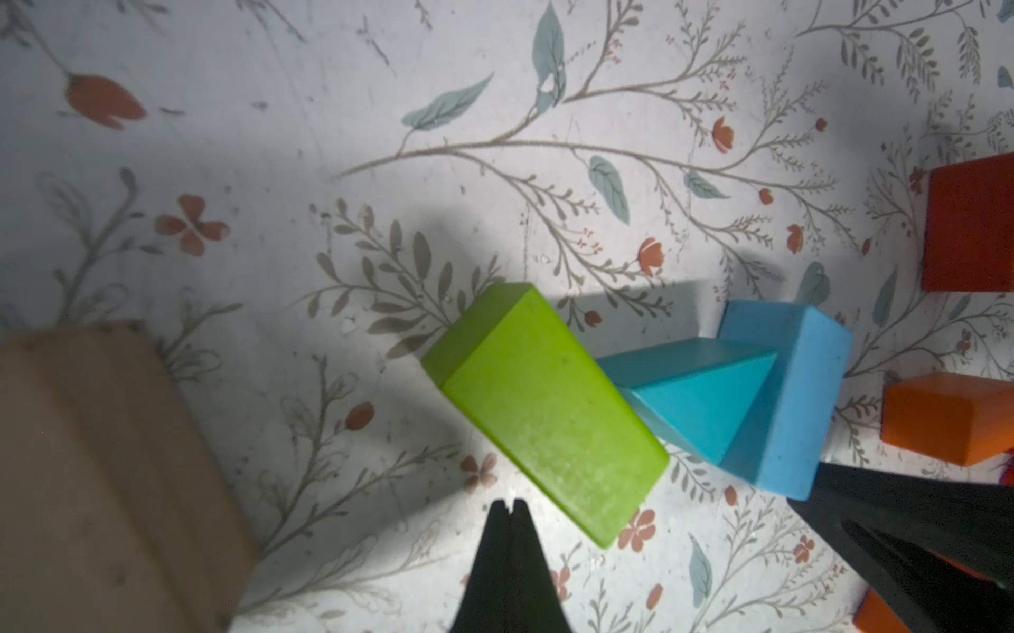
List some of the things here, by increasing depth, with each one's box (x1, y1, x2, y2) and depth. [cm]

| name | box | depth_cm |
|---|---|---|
| brown wooden block | [0, 323, 259, 633] | 6.3 |
| green block | [422, 283, 668, 548] | 7.6 |
| light blue block | [598, 338, 776, 464] | 9.7 |
| light blue block | [718, 301, 852, 501] | 10.5 |

